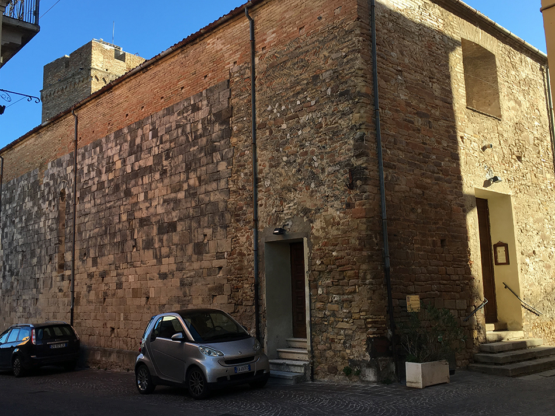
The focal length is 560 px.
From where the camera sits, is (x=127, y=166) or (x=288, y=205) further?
(x=127, y=166)

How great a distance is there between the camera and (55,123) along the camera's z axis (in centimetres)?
1972

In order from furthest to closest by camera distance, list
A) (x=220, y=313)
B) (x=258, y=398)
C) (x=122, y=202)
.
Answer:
1. (x=122, y=202)
2. (x=220, y=313)
3. (x=258, y=398)

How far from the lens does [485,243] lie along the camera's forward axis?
42.2ft

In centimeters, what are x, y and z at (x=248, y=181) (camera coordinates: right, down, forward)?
(-61, -56, 1178)

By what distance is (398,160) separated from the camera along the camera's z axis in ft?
33.8

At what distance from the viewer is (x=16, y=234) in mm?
21260

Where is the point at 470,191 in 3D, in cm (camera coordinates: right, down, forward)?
(404, -36, 1179)

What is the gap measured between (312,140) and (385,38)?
239cm

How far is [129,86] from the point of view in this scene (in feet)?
52.6

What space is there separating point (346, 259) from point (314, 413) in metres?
3.04

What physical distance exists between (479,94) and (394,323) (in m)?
7.01

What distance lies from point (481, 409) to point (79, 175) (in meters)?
14.4

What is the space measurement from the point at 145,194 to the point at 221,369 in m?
7.04

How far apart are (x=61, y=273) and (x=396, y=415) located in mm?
13956

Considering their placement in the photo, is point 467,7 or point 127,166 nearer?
point 467,7

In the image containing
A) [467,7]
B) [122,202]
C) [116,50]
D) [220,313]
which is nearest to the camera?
[220,313]

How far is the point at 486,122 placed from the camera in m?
12.6

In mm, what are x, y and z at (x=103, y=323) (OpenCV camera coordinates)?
(-4863, 3220, 15691)

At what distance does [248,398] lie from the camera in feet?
28.8

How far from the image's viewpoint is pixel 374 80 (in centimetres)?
1004

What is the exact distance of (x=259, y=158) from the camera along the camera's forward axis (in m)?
11.6

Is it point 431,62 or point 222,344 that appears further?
point 431,62
